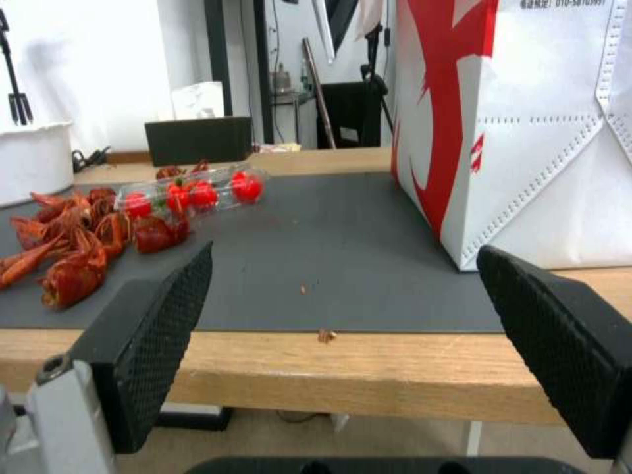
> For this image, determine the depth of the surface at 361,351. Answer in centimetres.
21.0 centimetres
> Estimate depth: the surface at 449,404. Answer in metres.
0.185 metres
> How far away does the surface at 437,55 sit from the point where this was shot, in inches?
11.2 inches
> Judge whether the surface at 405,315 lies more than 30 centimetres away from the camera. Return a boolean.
False
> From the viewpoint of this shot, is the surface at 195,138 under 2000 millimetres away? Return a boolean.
True
